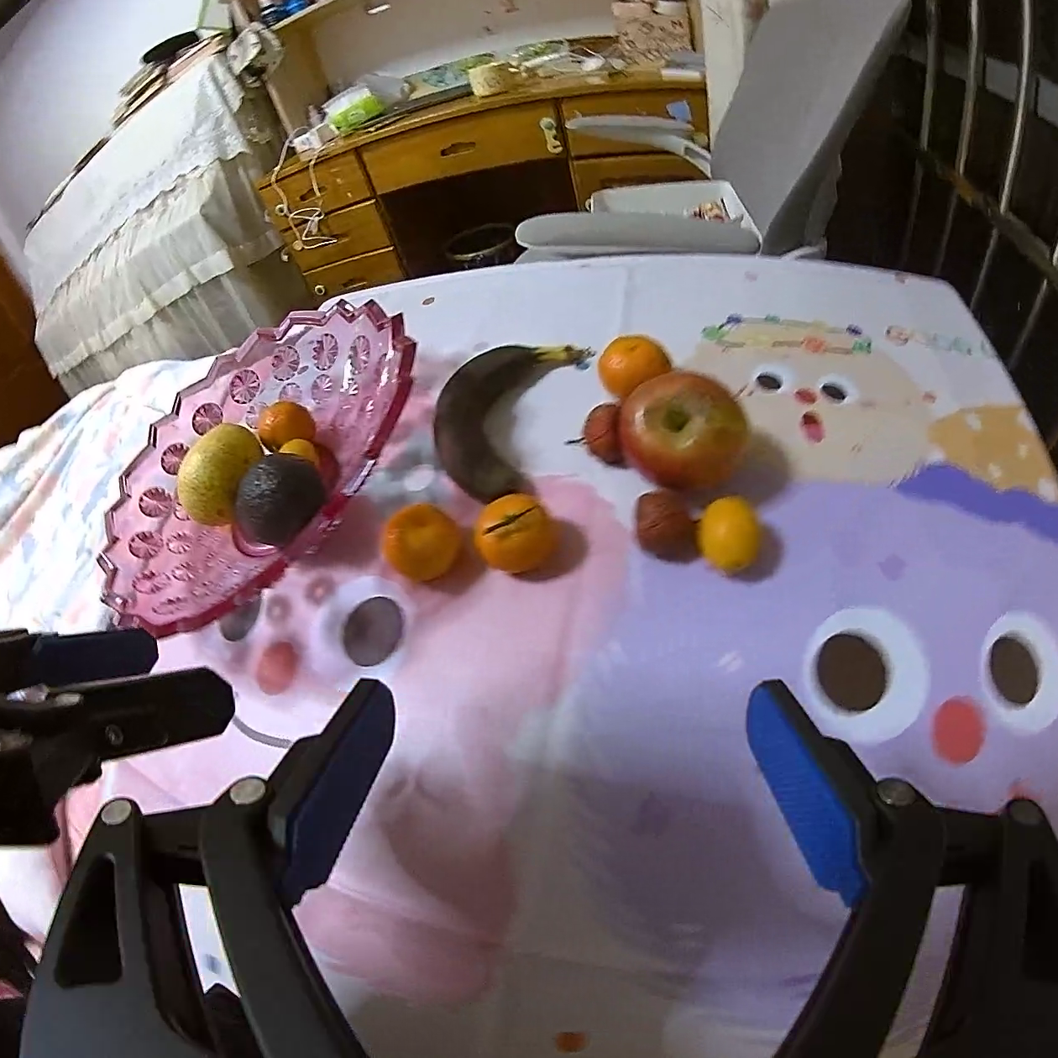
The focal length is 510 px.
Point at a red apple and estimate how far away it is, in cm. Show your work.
Position in the image: (683, 426)
Edges: (629, 394), (736, 466)
Size in pixels = sqrt((736 - 629)^2 + (466 - 394)^2) = 129 px
True size: about 6.4 cm
Depth = focal length * true size / size in pixels = 510 * 6.4 / 129 = 25.3 cm
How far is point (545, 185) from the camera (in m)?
1.267
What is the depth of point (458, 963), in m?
0.171
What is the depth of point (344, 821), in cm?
8.2
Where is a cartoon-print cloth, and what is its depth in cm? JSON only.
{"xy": [570, 862], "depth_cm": 19.2}
